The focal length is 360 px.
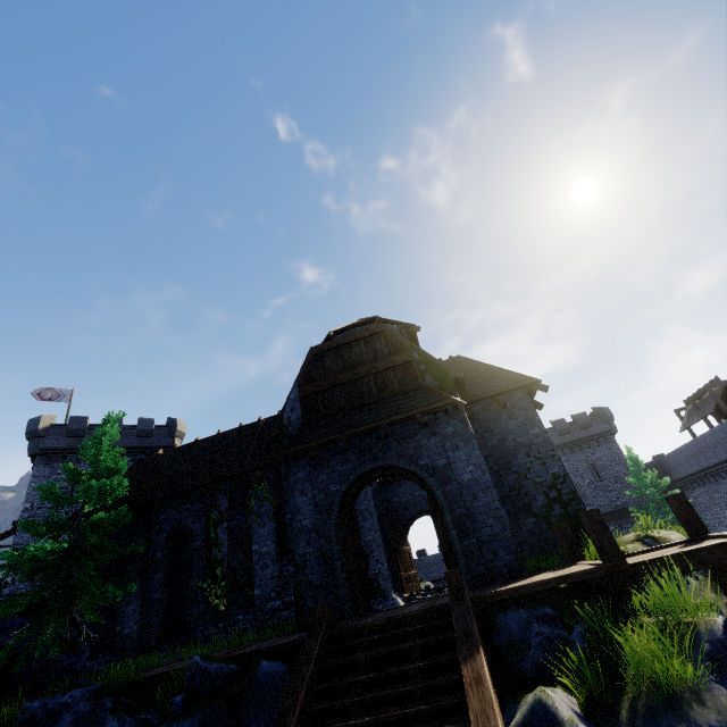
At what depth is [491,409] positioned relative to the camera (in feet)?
47.4

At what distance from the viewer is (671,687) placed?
14.4 ft

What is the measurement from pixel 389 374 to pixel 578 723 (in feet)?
31.8

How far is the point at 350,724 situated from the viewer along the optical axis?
536cm

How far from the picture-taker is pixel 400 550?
1977 centimetres

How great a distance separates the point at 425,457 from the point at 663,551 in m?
5.99

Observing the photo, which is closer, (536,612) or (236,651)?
(536,612)

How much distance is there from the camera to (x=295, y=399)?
530 inches

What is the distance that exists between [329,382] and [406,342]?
317 cm

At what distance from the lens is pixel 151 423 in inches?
1351

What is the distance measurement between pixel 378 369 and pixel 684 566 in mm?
9073

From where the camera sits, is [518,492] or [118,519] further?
[118,519]

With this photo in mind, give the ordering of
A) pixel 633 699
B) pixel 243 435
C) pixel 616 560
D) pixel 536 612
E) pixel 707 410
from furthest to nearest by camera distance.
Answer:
pixel 707 410 > pixel 243 435 > pixel 536 612 > pixel 616 560 > pixel 633 699

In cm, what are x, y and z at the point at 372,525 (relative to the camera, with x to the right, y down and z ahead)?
(43, 825, 1853)

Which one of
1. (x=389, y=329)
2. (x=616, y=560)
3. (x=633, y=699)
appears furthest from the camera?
(x=389, y=329)

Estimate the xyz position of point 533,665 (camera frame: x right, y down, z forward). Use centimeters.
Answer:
(292, 518, 625)

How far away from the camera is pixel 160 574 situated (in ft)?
48.8

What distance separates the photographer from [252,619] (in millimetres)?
12969

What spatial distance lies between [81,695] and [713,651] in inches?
417

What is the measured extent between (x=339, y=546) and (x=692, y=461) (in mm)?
41912

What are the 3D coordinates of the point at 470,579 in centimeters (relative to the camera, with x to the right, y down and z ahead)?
(275, 553, 930)

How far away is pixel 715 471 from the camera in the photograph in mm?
33531
